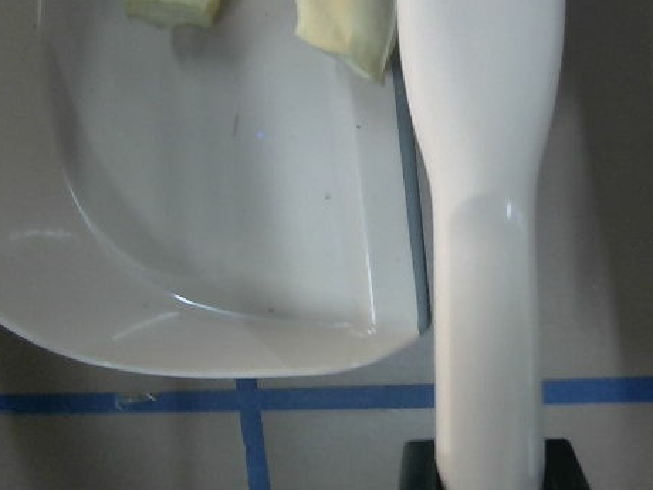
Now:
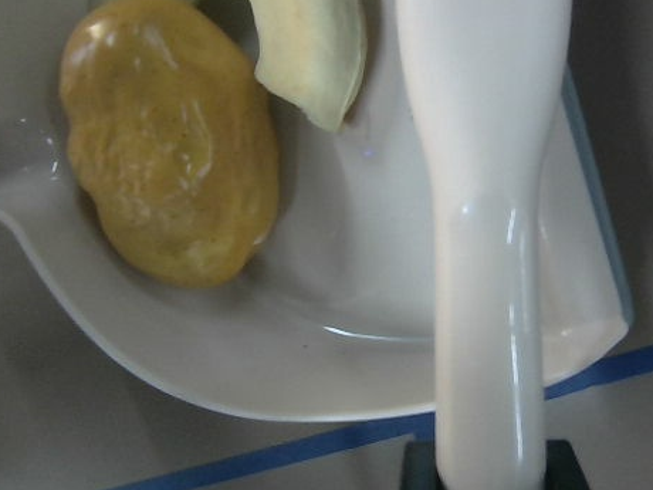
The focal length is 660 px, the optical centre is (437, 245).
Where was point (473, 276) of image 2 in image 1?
moved
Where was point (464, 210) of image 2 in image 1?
moved
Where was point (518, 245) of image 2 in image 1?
moved
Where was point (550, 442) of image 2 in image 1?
on the gripper
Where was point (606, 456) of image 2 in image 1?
out of view
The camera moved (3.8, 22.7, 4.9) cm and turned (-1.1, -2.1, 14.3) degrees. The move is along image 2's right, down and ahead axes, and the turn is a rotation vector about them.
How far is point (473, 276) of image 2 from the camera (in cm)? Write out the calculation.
In image 1: it moved, so can't triangulate
Depth by eye ≈ 13.4 cm
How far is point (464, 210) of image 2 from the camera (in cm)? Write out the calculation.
In image 1: it moved, so can't triangulate
Depth by eye ≈ 13.6 cm
